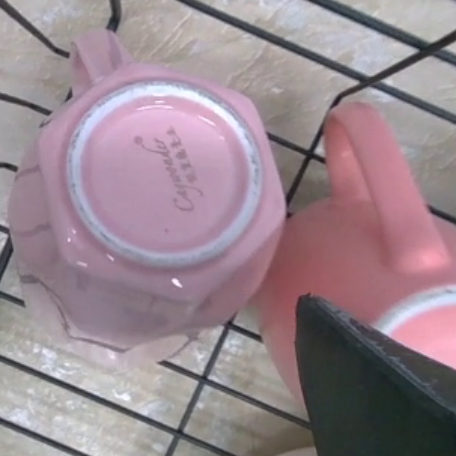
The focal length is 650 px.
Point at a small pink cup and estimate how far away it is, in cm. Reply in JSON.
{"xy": [148, 208], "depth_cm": 15.8}
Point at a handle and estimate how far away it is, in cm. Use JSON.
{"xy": [369, 173], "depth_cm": 19.4}
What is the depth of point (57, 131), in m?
0.160
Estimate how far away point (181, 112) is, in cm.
16.3
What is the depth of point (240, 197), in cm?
15.7
